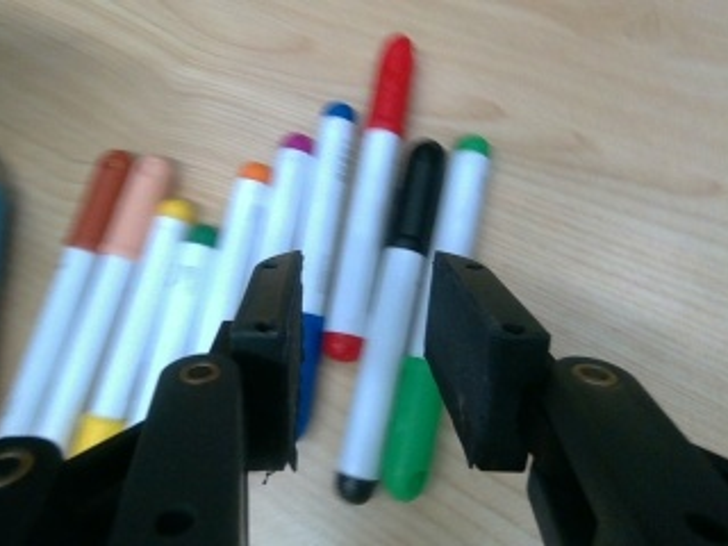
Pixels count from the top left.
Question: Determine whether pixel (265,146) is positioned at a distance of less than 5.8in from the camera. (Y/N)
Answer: N.

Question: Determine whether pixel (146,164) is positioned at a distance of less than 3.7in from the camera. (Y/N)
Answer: N.

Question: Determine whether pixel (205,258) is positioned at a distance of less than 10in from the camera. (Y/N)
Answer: Y.

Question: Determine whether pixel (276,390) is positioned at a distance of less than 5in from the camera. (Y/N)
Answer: Y.

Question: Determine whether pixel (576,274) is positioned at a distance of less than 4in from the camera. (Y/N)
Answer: N.

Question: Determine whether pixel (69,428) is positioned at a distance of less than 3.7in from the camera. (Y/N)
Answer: N.

